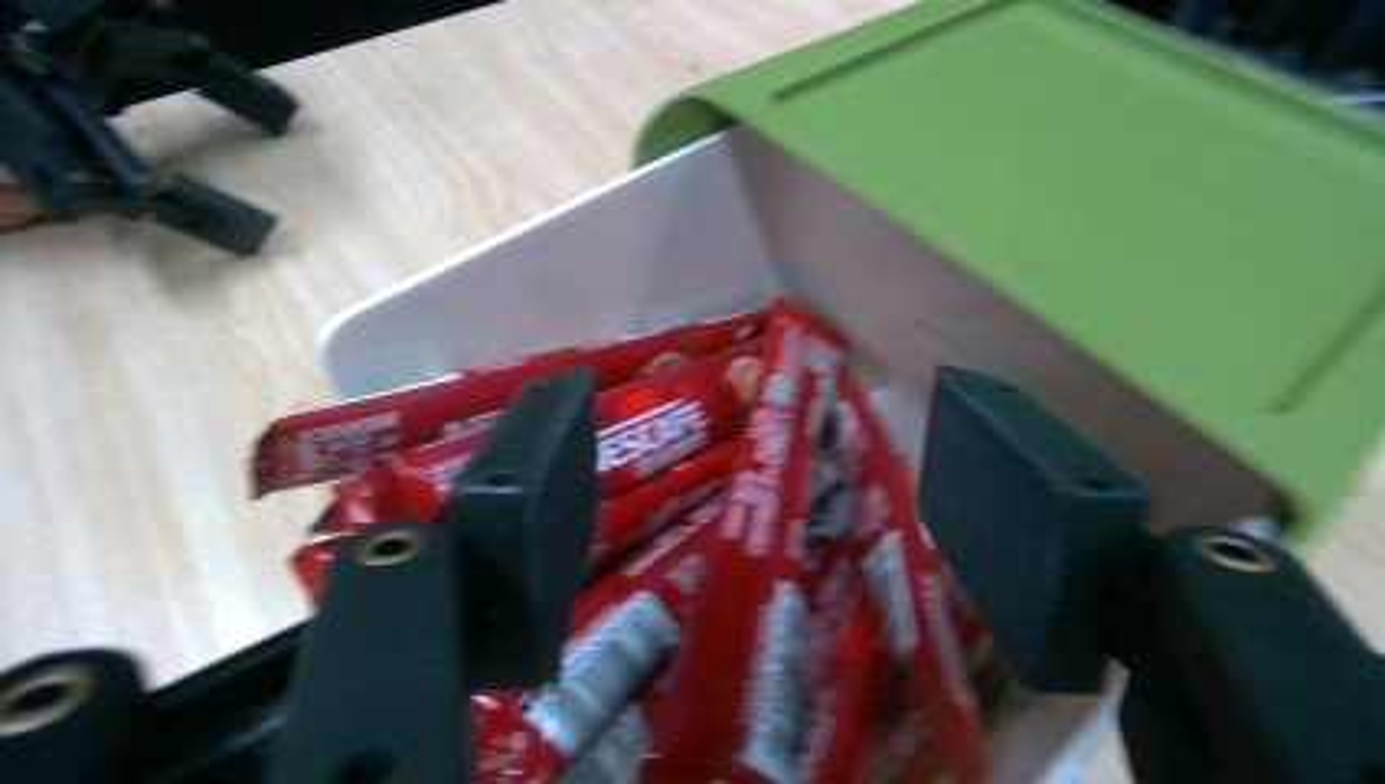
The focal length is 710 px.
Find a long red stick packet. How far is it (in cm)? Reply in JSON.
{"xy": [318, 445], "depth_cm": 14.0}
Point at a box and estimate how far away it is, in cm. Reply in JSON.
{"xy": [1066, 207], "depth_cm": 14.4}
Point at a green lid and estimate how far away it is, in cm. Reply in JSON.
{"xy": [1141, 184], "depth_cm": 15.1}
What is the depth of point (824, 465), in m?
0.167
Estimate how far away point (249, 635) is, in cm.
21.1
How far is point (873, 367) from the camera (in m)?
0.210
